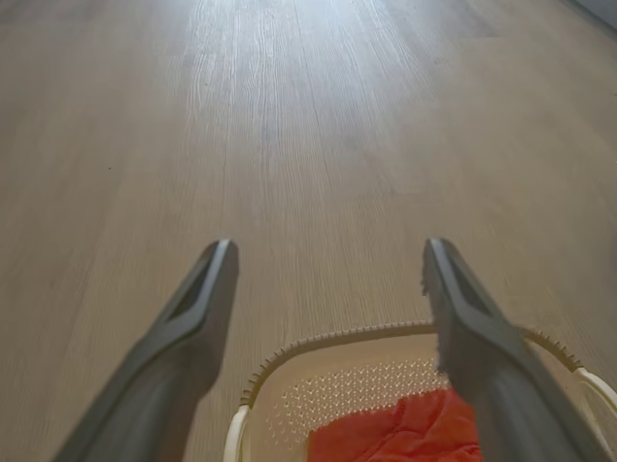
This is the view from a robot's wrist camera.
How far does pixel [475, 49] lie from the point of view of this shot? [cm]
114 cm
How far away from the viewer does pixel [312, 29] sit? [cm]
125 cm
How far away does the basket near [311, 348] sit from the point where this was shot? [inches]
17 in
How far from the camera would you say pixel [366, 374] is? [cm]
47 cm
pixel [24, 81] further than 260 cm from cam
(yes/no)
no
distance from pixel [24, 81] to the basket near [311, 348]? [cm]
108 cm
